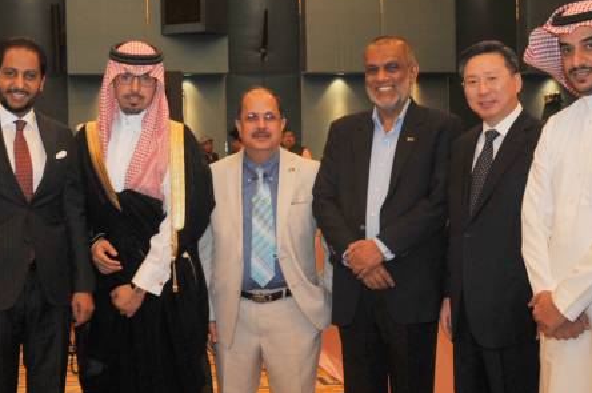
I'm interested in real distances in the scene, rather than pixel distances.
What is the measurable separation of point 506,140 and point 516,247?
1.14ft

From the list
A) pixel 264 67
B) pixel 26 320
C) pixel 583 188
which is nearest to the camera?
pixel 583 188

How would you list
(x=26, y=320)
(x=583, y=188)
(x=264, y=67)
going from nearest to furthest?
(x=583, y=188) → (x=26, y=320) → (x=264, y=67)

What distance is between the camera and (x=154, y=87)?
344cm

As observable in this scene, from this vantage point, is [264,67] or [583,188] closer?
[583,188]

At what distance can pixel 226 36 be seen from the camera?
1204cm

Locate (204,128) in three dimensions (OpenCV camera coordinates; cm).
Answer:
(-117, -86, 1218)

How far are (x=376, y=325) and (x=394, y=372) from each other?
0.18m

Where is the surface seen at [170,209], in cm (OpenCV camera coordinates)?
(-45, 5, 341)

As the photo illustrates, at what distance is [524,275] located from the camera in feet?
10.0

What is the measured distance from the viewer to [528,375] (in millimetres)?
3071

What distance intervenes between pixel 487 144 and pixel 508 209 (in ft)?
0.79

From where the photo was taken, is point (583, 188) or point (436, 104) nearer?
point (583, 188)

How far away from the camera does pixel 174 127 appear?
351 centimetres

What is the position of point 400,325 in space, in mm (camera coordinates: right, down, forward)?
(365, 454, 3369)

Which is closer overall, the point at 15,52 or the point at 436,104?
the point at 15,52

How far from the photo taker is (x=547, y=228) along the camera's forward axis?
2.86m

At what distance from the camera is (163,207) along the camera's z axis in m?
3.42

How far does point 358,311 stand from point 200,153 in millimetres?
820

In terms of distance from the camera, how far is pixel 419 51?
41.1 feet

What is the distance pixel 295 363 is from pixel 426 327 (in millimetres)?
515

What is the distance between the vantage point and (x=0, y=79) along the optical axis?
328 cm

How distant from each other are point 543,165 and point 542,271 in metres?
0.31
